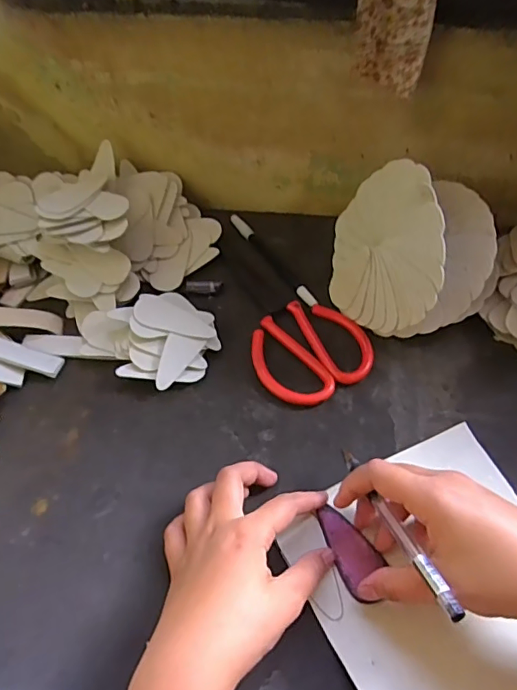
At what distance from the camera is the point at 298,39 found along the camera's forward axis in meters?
0.411

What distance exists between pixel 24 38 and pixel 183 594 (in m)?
0.465

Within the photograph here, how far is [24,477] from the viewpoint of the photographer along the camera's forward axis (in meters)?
0.366

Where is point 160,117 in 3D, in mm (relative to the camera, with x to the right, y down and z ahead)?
(-94, -219, 482)

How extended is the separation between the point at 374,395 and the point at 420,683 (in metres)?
0.197

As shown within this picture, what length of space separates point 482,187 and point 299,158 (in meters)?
0.183

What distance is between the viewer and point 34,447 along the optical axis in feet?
1.253

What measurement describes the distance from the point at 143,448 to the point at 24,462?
8.8 cm

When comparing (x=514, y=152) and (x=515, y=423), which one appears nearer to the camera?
(x=515, y=423)

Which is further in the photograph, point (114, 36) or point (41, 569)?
point (114, 36)

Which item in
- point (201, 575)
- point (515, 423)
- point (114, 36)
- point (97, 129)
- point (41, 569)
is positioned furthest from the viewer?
point (97, 129)

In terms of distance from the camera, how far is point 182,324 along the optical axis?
42.6cm

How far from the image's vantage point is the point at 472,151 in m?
0.463

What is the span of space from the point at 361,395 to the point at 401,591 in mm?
159

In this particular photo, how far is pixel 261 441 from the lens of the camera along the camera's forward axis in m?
0.390

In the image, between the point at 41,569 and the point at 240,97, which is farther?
the point at 240,97

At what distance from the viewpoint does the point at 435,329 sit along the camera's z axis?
419 millimetres

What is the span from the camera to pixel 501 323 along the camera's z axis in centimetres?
42.3

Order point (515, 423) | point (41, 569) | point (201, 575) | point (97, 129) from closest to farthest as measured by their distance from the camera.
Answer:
point (201, 575) < point (41, 569) < point (515, 423) < point (97, 129)

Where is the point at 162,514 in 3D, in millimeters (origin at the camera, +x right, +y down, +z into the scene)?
(-67, 119, 351)

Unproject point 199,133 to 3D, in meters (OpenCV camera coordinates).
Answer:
(-0.058, -0.207, 0.491)

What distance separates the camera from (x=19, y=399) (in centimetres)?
41.1

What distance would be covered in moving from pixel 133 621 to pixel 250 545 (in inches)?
3.70
